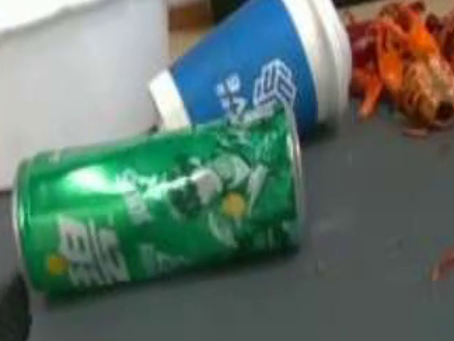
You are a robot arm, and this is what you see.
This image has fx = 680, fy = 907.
What's the span of the green can along its longest direction (centimetres)? Roughly is fine. Return JSON. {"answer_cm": 14}
